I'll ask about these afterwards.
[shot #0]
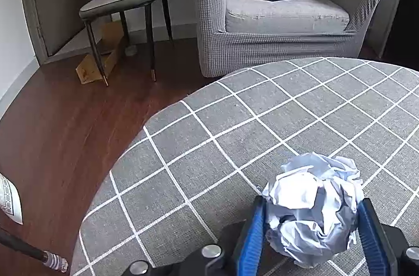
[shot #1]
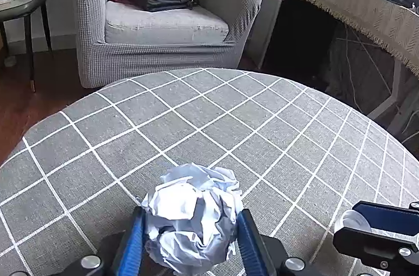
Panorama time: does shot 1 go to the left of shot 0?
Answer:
no
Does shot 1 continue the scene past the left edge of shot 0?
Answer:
no
